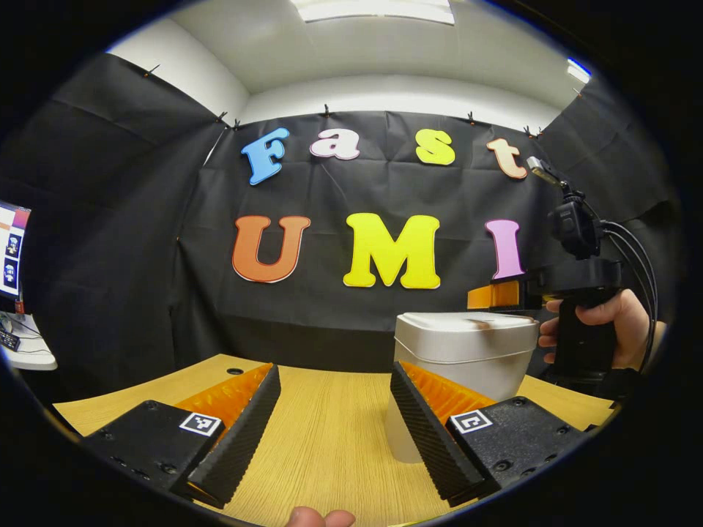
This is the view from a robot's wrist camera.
Give the depth of the bin at 458,351 relative to the camera. I need it in cm. 22.9 centimeters.
Quick one: depth of the point at 311,236, in cm? 82.1 centimeters.
How far away from the viewer does the point at 420,200 sit, in cm? 83.5 centimeters.
Estimate how far from the lens the point at 285,184 is. I need it in cm. 86.8 centimeters.
Can you see whether the point at 501,142 or the point at 448,346 is farther from the camera? The point at 501,142.
distance camera the point at 271,213
I need it in cm. 84.4 centimeters.
What's the distance to the point at 352,140 from the camera position, in cm? 90.4 centimeters.
Measure how far the point at 352,140 and the bin at 458,351 are from each other. I need it in cm. 99.9 centimeters.
